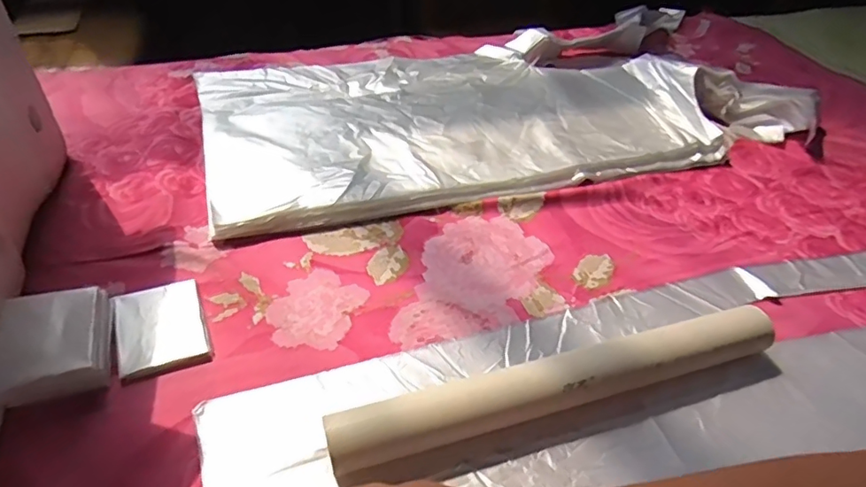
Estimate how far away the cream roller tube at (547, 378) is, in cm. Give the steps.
Edge pixels: (327, 447), (772, 321)
Real size ≈ 34.3 cm
Size in pixels = √((772 - 327)² + (447 - 321)²) = 462 px
Focal length ≈ 540 px
Distance = focal length · real size / size in pixels = 540 · 34.3 / 462 = 40.1 cm
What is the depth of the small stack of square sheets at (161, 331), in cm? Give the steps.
Edge pixels: (115, 340), (205, 319)
Real size ≈ 7.5 cm
Size in pixels = √((205 - 115)² + (340 - 319)²) = 92 px
Distance = focal length · real size / size in pixels = 540 · 7.5 / 92 = 44.0 cm
